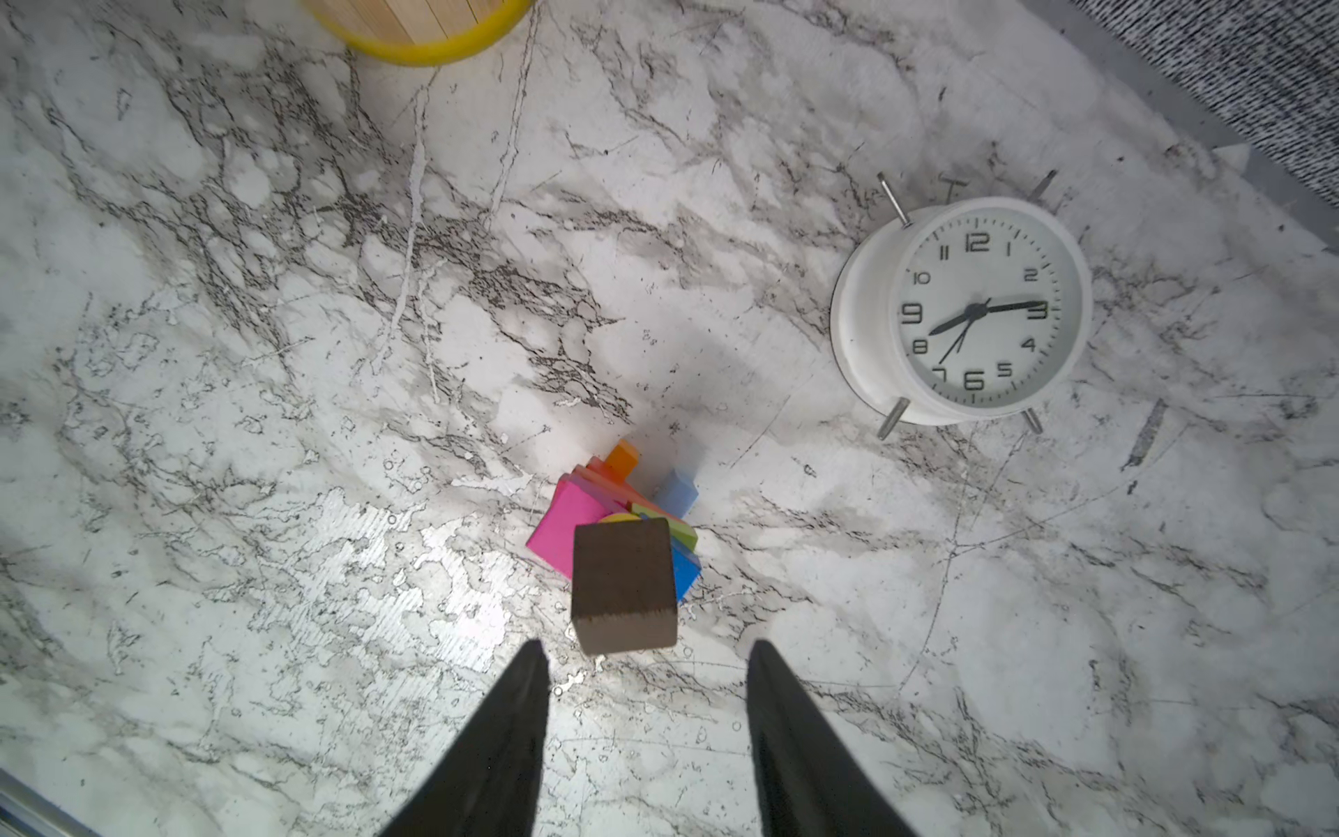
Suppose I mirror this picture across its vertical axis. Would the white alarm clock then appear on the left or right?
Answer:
left
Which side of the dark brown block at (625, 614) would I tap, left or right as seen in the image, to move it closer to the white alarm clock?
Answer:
left
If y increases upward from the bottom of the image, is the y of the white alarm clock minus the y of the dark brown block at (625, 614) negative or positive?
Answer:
positive
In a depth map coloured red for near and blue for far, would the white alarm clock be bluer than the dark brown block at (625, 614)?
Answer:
yes
